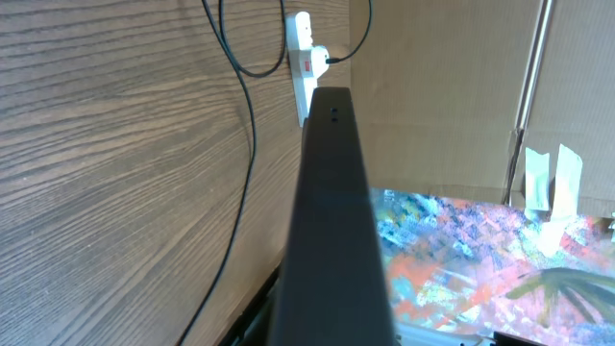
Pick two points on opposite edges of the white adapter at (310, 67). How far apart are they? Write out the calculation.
Real size ≈ 6.5 cm
Opposite edges: (292, 70), (328, 65)
Size in the image = √((328 − 292)² + (70 − 65)²) = 36 px
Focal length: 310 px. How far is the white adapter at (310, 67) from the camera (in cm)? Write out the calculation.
Depth = focal length × real size ÷ size in the image = 310 × 6.5 ÷ 36 = 56.0 cm
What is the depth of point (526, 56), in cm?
71.5
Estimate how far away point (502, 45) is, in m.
0.726
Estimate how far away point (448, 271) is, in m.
1.036
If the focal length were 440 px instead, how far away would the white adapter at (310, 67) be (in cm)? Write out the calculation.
Depth = focal length × real size ÷ size in the image = 440 × 6.5 ÷ 36 = 79.4 cm
